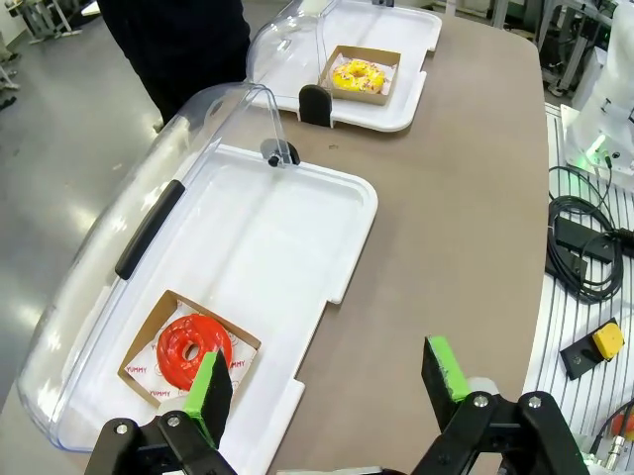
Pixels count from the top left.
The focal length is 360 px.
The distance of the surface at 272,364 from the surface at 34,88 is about 385.0 centimeters.
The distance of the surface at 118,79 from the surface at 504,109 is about 274.6 centimeters.
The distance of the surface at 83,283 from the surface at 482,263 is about 45.8 centimeters.
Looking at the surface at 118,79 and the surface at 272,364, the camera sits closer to the surface at 272,364.
